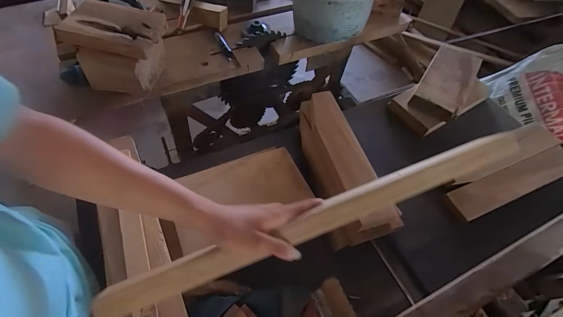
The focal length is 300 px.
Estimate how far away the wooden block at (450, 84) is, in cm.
81.2
